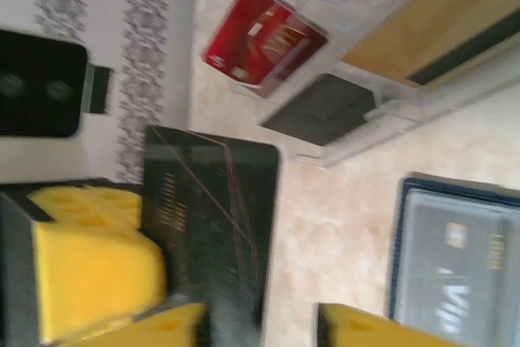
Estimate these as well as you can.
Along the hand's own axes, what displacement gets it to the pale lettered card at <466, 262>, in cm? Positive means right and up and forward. [9.3, -4.8, 8.0]
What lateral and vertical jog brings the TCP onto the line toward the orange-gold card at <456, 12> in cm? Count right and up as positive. [7.8, 5.7]
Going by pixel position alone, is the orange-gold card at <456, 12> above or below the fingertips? above
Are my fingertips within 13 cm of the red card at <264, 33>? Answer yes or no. no
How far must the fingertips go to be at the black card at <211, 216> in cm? 2.8
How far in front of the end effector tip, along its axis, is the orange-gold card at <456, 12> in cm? 10.7
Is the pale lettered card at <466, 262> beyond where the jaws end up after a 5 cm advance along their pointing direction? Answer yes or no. yes
